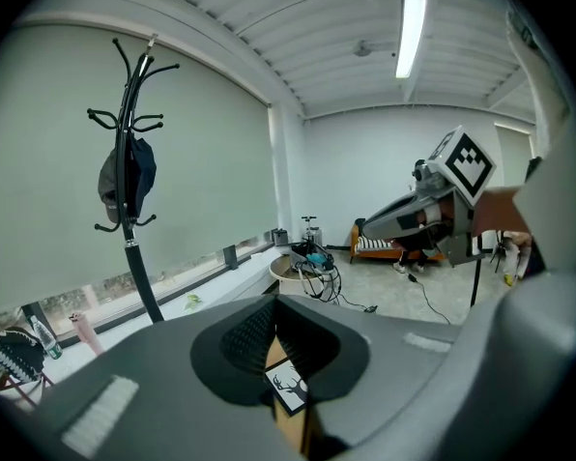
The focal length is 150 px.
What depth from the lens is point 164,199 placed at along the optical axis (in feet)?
2.586

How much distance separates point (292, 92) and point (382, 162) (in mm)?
1945

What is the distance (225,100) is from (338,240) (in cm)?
283.1

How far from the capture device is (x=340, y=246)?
2.824 meters

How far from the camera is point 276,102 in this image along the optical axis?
176.3 cm

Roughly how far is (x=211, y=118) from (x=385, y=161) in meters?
2.674

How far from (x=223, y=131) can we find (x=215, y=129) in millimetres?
108

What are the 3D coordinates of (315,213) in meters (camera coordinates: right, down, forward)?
(0.551, -0.346, 2.882)

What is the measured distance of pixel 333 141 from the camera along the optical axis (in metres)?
2.435

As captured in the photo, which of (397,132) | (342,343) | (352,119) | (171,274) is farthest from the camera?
(352,119)

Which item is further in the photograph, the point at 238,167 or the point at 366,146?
the point at 366,146

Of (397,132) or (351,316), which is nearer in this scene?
(351,316)

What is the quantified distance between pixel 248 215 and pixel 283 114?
163.5cm

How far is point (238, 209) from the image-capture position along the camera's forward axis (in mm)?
1423

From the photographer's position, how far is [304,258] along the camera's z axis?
1.189 metres

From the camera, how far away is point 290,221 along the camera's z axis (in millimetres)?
2088

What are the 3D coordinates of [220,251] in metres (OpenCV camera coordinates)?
(-0.710, 0.231, 1.448)

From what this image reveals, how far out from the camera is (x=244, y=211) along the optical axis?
1.501 m

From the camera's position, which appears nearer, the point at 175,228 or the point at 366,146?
the point at 175,228

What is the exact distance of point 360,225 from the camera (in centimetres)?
247.1

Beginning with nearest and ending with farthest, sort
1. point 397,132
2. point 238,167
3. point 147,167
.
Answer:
point 147,167
point 238,167
point 397,132

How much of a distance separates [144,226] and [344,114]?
130.65 inches

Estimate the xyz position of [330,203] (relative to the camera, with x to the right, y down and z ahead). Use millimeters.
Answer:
(811, -517, 2735)
